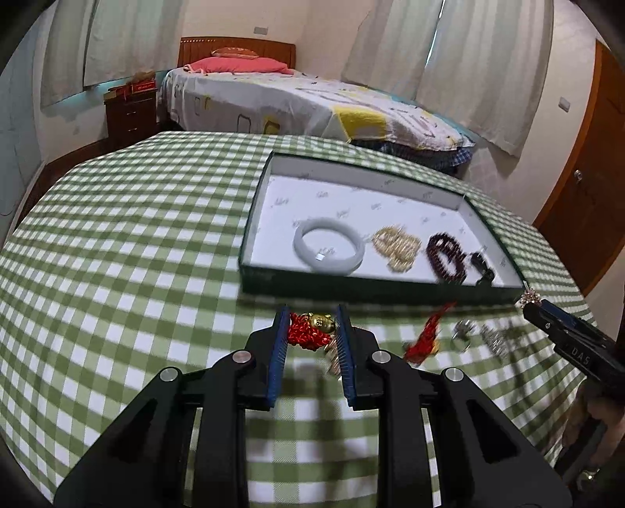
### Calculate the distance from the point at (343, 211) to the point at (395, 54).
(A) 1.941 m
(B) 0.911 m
A

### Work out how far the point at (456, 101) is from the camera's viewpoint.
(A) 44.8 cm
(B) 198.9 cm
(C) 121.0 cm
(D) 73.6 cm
C

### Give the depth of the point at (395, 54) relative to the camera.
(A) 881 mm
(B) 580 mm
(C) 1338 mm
C

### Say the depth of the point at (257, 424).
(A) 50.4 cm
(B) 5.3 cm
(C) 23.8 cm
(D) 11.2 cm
D

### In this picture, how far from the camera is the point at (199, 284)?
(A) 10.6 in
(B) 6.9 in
B

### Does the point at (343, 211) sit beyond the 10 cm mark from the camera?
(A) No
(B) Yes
B

